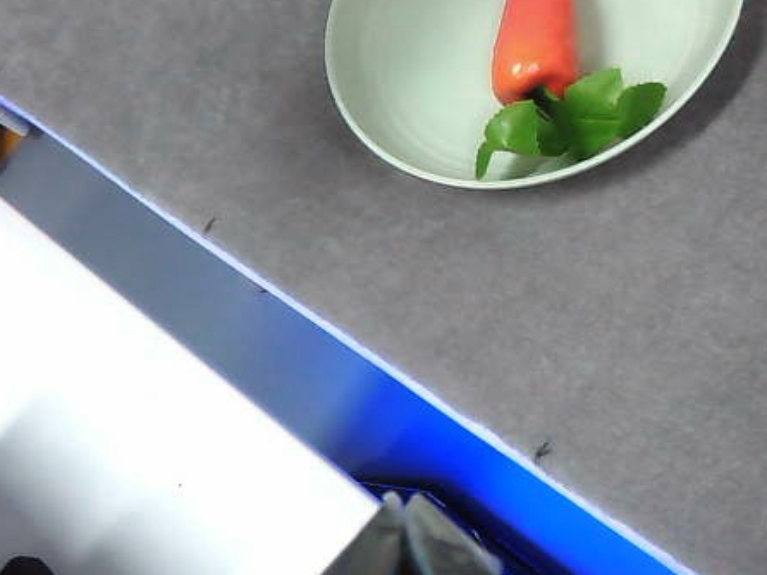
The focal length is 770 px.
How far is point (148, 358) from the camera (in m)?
0.398
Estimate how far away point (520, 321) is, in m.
0.345
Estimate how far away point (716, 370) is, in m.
0.313
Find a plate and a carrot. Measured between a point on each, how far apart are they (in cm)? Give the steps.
Plate: pixel (413, 24), depth ~ 40.8 cm
Carrot: pixel (535, 54), depth ~ 33.3 cm
Offset across the image ~ 6.9 cm
Depth offset = 40.8 - 33.3 = 7.5 cm
Total distance = sqrt(offset across the image**2 + depth offset**2) = sqrt(6.9**2 + 7.5**2) = 10.2 cm
